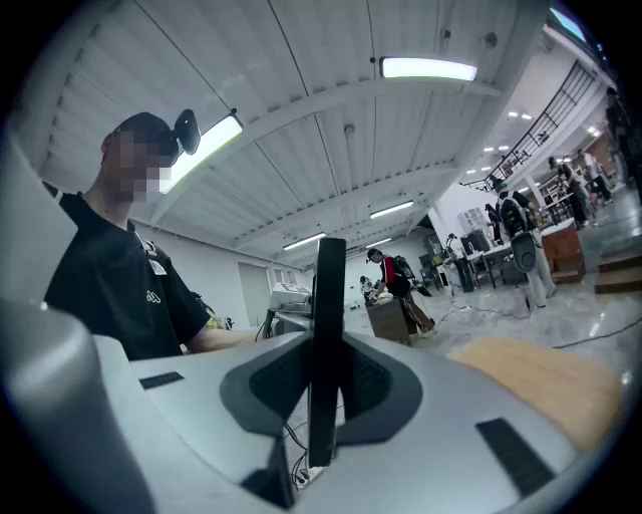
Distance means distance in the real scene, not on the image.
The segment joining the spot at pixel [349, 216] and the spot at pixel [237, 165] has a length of 2.8m.
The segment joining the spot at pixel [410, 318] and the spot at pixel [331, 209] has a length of 2.4m.
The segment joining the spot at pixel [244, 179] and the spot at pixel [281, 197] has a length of 0.7m.
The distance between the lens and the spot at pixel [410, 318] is 2.1m.
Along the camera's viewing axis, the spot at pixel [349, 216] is 3.8m out.
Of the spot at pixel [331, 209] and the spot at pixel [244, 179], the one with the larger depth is the spot at pixel [331, 209].
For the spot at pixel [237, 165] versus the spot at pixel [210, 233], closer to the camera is the spot at pixel [237, 165].
